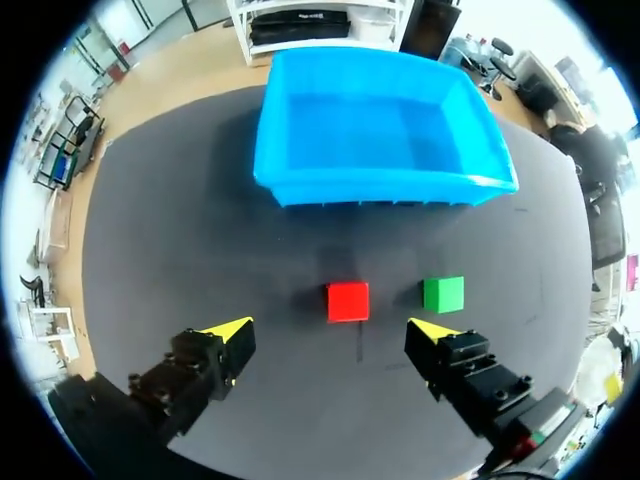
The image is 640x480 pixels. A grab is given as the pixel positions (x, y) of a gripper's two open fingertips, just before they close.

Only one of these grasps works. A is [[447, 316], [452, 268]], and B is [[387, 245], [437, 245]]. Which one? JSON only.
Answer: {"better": "A", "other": "misses"}

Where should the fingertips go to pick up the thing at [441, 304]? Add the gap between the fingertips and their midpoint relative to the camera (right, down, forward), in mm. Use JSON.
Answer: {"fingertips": [[430, 252], [446, 330]], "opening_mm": 81, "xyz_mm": [107, 46, 180]}

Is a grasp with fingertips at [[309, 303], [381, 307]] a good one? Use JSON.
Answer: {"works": true}

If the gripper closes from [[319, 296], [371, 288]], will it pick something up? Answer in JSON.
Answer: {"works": true}

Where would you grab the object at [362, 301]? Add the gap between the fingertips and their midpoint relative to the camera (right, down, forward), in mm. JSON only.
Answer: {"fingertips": [[316, 299], [374, 298]], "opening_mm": 51, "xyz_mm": [14, 48, 178]}

